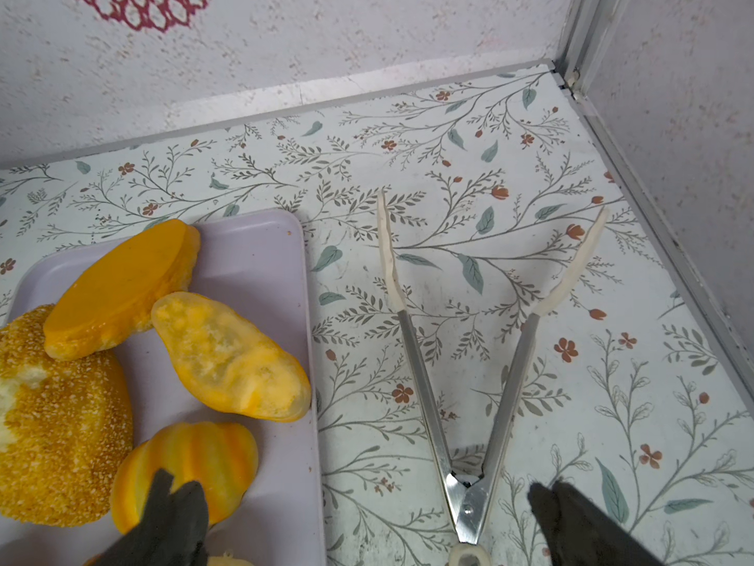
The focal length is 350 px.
What's the depth to the seeded loaf at 36,423 (inches)? Roughly is fine.
9 in.
how long the pale split roll at 231,357 is (inches)? Roughly is fine.
5 in.
depth of the ribbed roll at 192,459
I need it in inches. Roughly is fine.
8 in.
